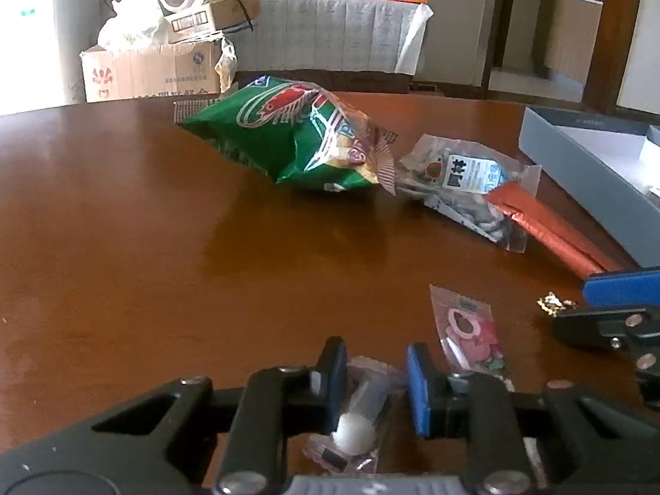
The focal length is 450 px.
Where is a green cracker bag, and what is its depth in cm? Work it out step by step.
Location: (304, 138)
Endpoints: (273, 183), (323, 89)
Span in pixels = √((323 − 273)² + (183 − 89)²) = 106 px
Physical span ≈ 6.8 cm
Depth = focal length × physical span ÷ span in pixels = 450 × 6.8 ÷ 106 = 28.9 cm
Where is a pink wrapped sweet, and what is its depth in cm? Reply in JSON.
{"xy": [470, 331], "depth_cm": 19.5}
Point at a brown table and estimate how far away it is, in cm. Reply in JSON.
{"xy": [95, 235], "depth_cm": 23.4}
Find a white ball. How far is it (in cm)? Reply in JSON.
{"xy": [354, 429], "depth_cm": 12.9}
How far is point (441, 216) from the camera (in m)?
0.29
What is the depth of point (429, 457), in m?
0.14
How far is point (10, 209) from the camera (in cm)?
24.4
